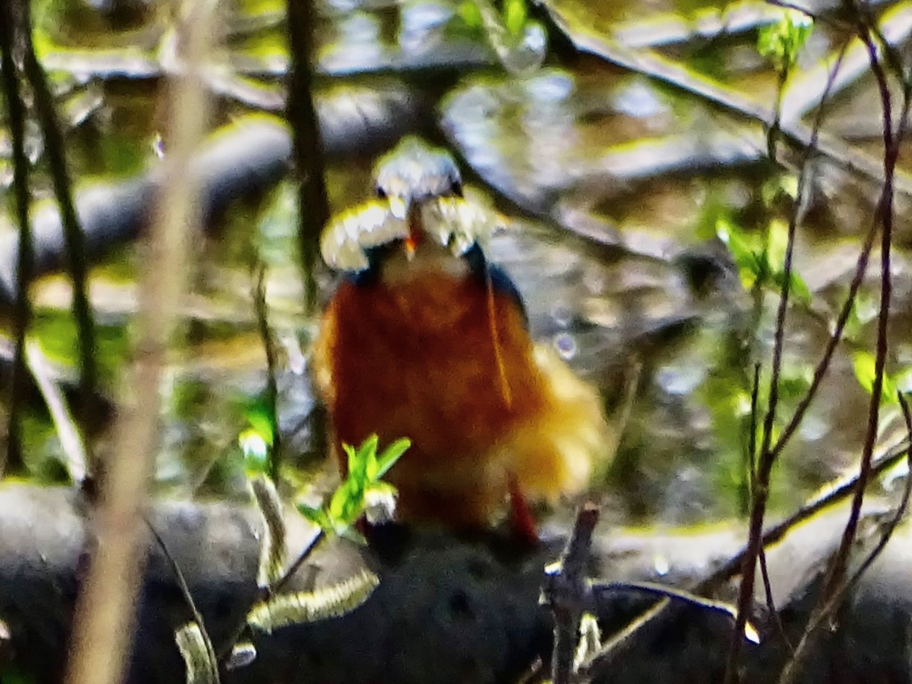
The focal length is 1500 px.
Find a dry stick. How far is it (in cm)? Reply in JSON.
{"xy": [884, 313], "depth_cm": 41.6}
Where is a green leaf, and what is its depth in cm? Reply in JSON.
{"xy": [742, 250], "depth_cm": 47.1}
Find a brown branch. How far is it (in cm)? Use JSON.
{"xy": [269, 371], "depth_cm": 48.2}
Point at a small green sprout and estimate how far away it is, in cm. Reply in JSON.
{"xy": [358, 486], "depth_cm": 43.2}
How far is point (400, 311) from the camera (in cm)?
49.4
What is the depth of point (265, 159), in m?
0.642
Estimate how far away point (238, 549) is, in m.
0.480
